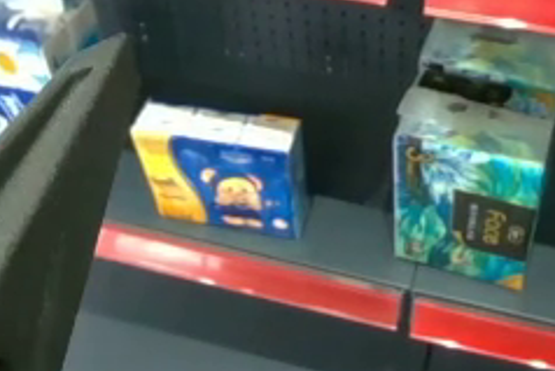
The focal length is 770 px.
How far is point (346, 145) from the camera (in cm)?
90.6
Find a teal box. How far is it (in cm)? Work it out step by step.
Location: (467, 145)
Opposite edges: (395, 170), (537, 205)
Apparent size = √((537 − 395)² + (205 − 170)²) = 146 px
True size ≈ 12.9 cm
Depth = focal length × true size / apparent size = 770 × 12.9 / 146 = 68.0 cm
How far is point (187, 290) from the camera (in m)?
1.168
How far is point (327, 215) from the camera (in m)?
0.827
